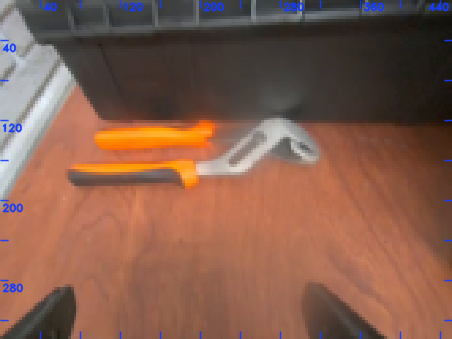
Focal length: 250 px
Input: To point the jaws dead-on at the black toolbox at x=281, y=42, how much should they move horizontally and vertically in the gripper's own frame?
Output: 6.0 centimetres to the right, 7.4 centimetres up
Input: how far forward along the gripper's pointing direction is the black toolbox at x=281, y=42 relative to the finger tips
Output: 11.4 centimetres
